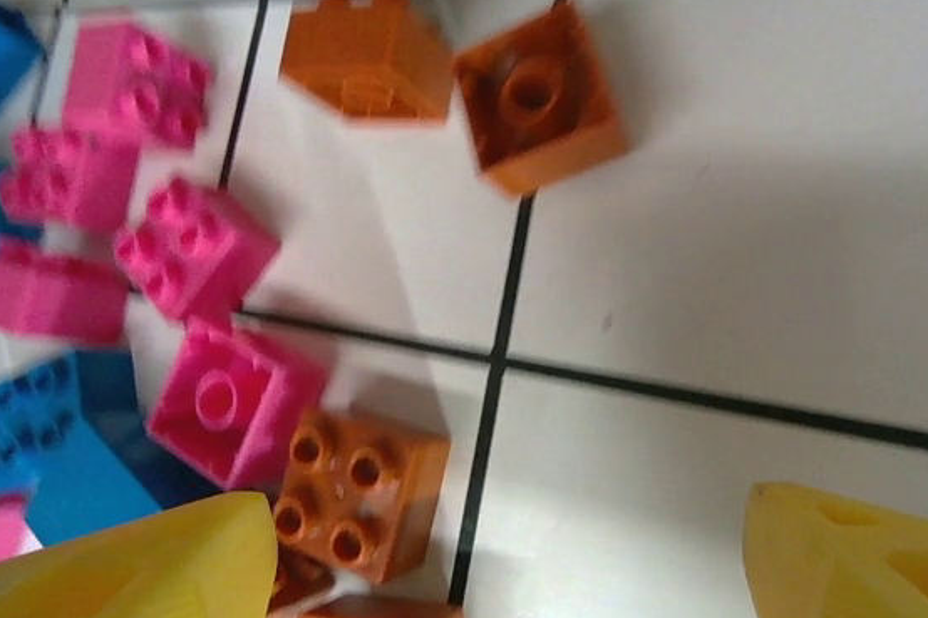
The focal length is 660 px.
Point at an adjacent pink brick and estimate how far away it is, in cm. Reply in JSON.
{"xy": [198, 252], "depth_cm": 17.2}
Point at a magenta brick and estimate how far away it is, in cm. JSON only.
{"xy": [134, 89], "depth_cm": 18.4}
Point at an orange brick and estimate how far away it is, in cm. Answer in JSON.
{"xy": [369, 59], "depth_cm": 15.0}
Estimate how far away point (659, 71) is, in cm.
15.6
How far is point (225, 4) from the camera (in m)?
0.215
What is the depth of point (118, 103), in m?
0.184
